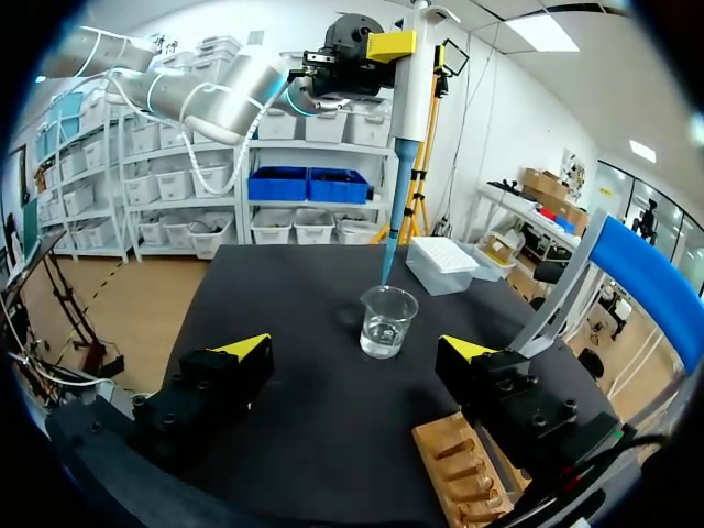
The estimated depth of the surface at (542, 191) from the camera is 229cm.
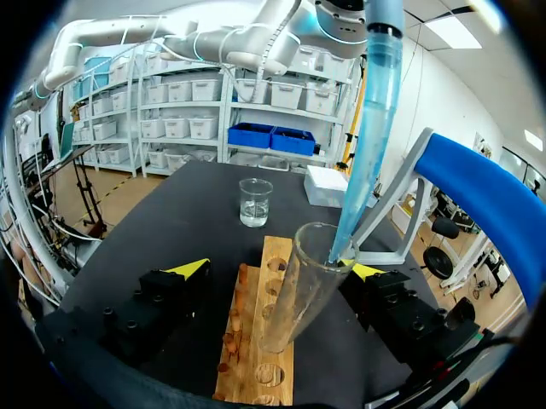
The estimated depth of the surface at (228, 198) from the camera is 44cm.
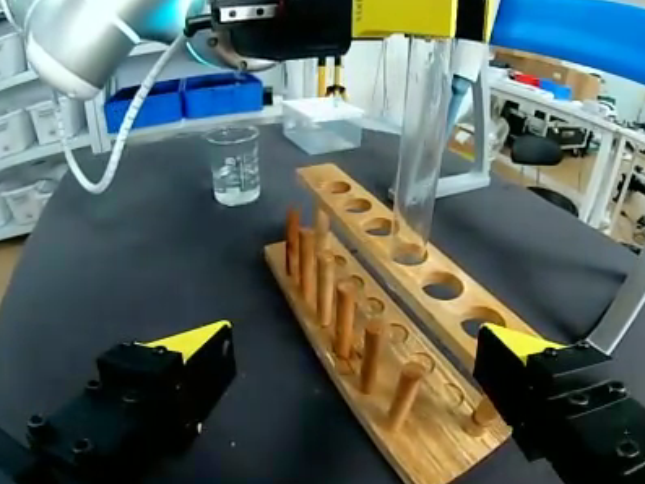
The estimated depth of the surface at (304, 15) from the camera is 15cm.
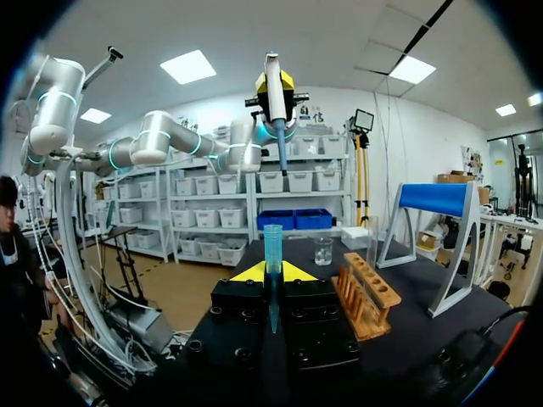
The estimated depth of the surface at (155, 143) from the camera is 47cm.
